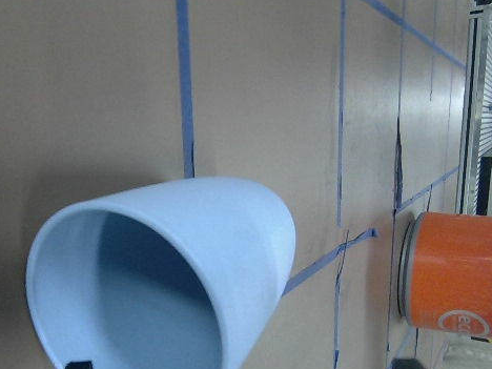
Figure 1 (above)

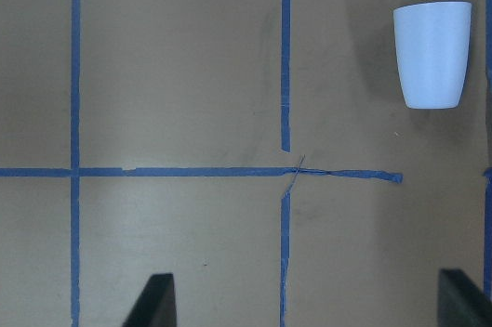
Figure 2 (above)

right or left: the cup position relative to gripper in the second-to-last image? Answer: left
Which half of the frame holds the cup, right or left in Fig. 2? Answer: right
